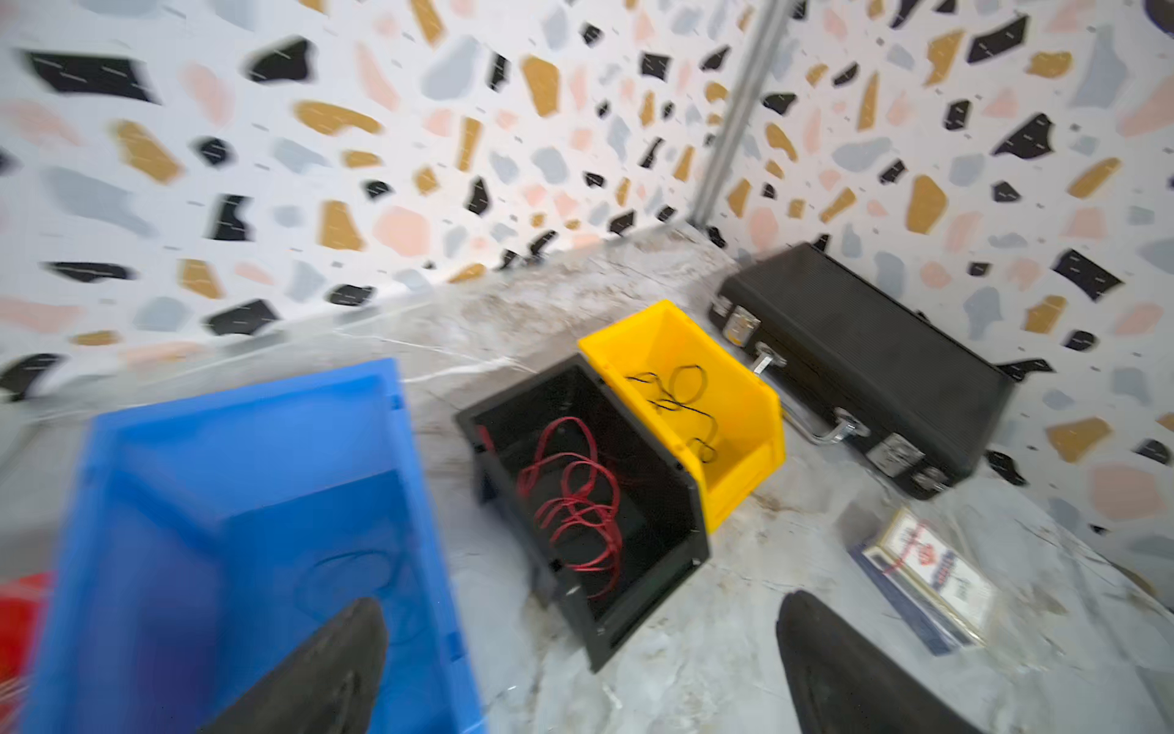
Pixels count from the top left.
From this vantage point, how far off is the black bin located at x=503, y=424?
32.9 cm
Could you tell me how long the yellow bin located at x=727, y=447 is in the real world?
18.3 cm
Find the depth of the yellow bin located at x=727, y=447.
39.4 cm
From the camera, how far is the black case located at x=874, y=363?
43.5 cm
